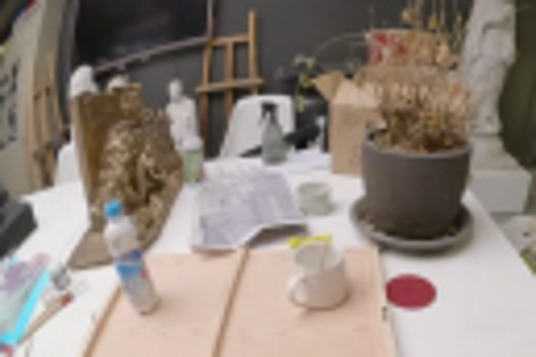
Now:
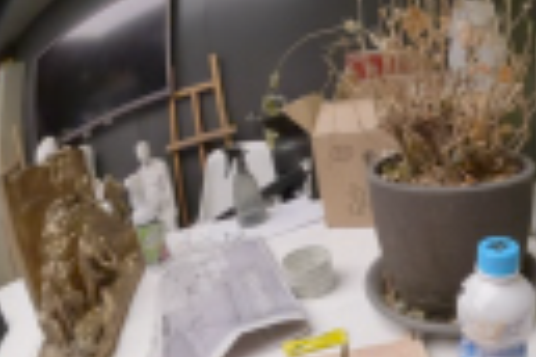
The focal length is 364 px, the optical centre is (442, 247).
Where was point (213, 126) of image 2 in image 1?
[243, 75]
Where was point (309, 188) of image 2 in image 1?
[321, 142]
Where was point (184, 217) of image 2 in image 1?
[203, 152]
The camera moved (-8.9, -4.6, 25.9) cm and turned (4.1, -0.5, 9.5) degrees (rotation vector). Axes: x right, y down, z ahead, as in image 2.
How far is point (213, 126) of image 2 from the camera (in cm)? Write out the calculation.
Match in image 1: (243, 75)
Lens distortion: too large to triangulate
Depth by eye ≈ 195.7 cm
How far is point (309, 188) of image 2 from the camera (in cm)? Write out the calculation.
Match in image 1: (321, 142)
Lens distortion: too large to triangulate
Depth by eye ≈ 159.6 cm
